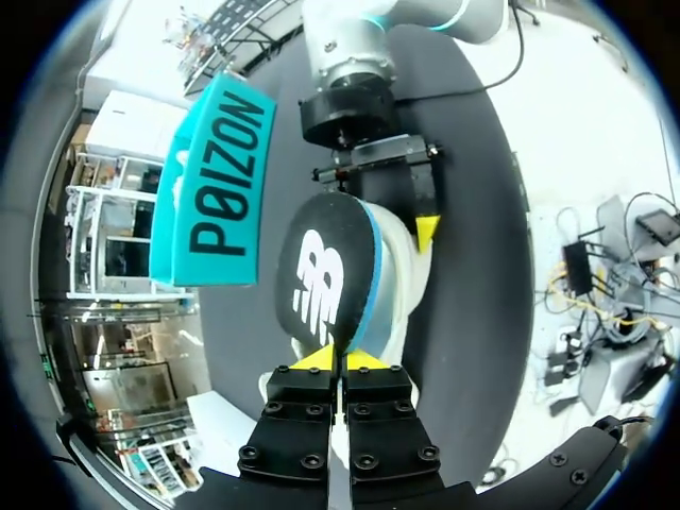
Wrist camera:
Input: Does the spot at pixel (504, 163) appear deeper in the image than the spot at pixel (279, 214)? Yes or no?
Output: No.
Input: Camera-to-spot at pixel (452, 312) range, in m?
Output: The depth is 0.208 metres.
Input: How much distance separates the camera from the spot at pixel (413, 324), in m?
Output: It's roughly 0.230 metres from the lens.
